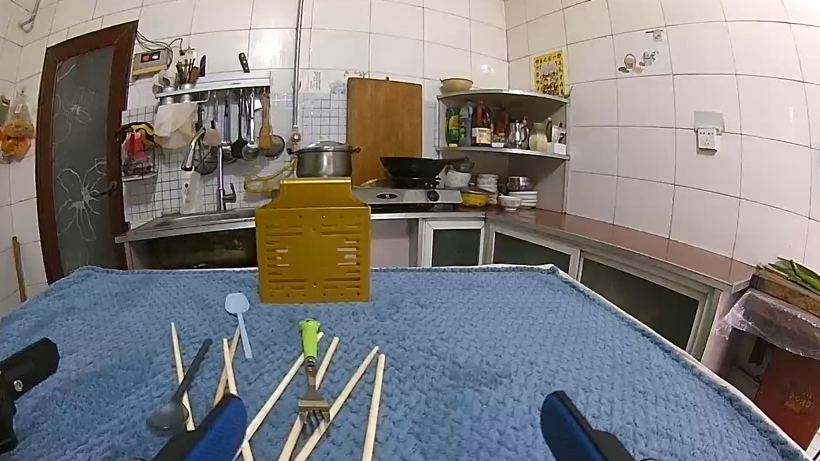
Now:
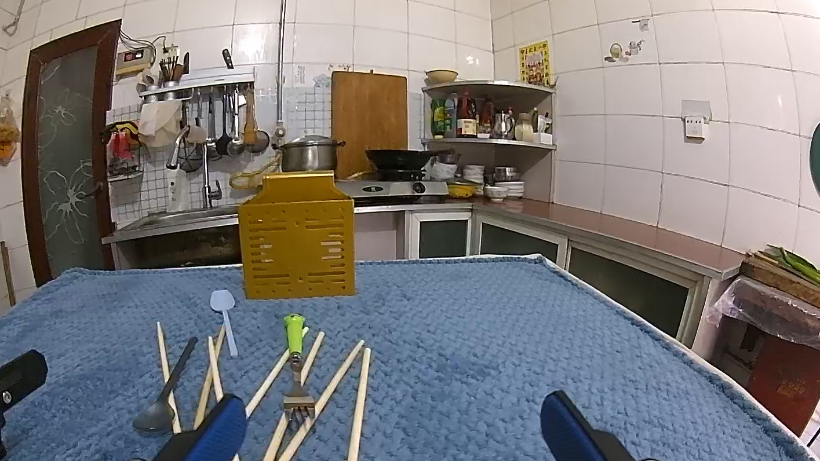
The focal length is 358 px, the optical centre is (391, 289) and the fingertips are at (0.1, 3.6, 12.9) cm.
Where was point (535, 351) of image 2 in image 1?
[546, 361]
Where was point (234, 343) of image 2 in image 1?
[249, 346]
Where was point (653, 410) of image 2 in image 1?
[662, 421]
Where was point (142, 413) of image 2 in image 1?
[155, 412]
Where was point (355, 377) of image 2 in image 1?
[370, 383]
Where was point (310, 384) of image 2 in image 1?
[324, 388]
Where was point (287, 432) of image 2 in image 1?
[302, 436]
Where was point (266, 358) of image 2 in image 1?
[280, 362]
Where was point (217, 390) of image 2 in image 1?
[231, 391]
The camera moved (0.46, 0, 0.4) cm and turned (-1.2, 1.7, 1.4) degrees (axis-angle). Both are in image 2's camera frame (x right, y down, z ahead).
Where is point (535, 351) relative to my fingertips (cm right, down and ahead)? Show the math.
In image 1: (546, 361)
Lens distortion: small
Without the rotation = (546, 361) rotated by (1.2, -1.7, -1.4) degrees = (535, 349)
Parallax in y = 349 - 351 = -2 px, too small to triangulate
Depth by eye ~ 34.7 cm
Right of the camera ~ 15.0 cm
Down from the camera ~ 6.5 cm
Offset = (right, down, depth) - fingertips = (15.0, 6.5, 34.7) - (0.1, 3.6, 12.9) = (14.9, 2.9, 21.8) cm
Between the fingers? no
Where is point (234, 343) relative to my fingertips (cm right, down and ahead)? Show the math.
In image 1: (249, 346)
Lens distortion: small
Without the rotation = (249, 346) rotated by (1.2, -1.7, -1.4) degrees = (238, 343)
Parallax in x = 238 - 234 = 4 px, too small to triangulate
Depth by eye ~ 33.9 cm
Right of the camera ~ -16.1 cm
Down from the camera ~ 5.5 cm
Offset = (right, down, depth) - fingertips = (-16.1, 5.5, 33.9) - (0.1, 3.6, 12.9) = (-16.2, 1.9, 21.0) cm
Between the fingers? no
